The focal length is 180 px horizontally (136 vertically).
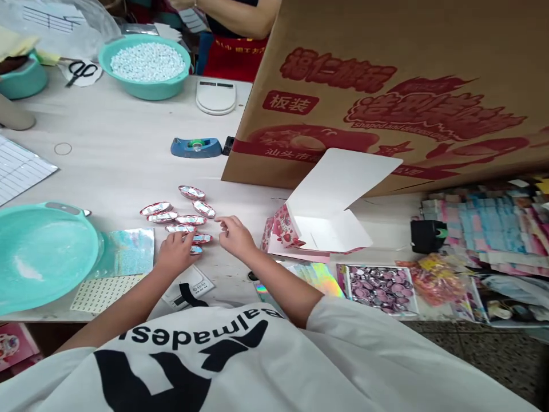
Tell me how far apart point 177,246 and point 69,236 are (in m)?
0.366

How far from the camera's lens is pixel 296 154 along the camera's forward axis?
447 mm

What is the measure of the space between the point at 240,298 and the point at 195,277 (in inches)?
6.89

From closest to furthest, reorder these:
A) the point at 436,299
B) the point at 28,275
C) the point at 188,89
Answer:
the point at 28,275, the point at 188,89, the point at 436,299

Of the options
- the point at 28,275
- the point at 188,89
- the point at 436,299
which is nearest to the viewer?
the point at 28,275

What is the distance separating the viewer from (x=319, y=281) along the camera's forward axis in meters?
0.658

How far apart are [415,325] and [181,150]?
2.156 m

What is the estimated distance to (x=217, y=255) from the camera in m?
0.549

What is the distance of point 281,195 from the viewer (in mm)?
699

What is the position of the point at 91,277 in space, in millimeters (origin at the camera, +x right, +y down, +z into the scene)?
(-521, 280, 397)

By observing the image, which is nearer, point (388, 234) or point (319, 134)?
point (319, 134)

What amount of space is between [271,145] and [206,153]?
299 millimetres

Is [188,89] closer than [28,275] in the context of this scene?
No

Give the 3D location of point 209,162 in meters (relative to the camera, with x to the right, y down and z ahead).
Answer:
(-0.238, -0.215, 0.628)

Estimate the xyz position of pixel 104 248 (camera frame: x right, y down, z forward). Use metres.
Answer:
(-0.505, 0.175, 0.425)

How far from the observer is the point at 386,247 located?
2.760ft

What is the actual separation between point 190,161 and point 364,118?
0.511 meters

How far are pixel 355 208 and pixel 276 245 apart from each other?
0.446 m

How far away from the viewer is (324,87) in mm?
263

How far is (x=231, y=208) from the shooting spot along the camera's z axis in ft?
2.082

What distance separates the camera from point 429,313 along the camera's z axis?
804 mm

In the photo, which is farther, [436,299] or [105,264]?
[436,299]

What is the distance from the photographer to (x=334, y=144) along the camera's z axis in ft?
1.344
